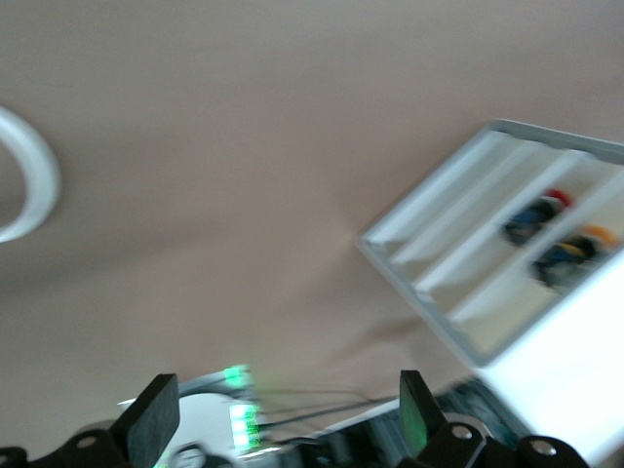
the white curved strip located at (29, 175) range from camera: 407 mm
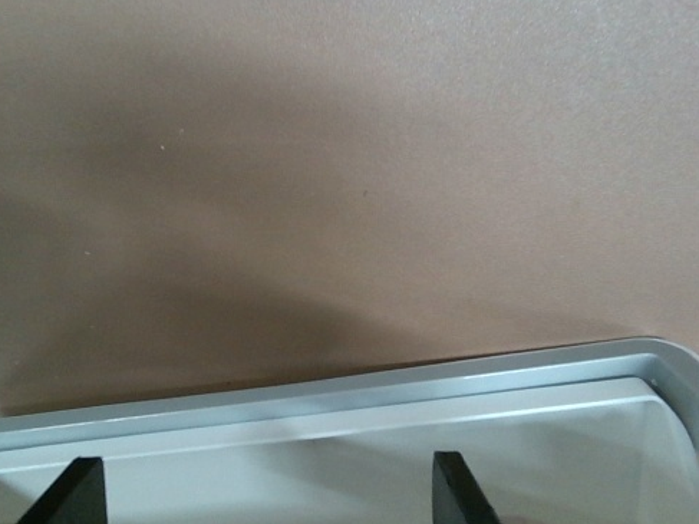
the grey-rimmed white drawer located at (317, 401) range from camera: 202 mm
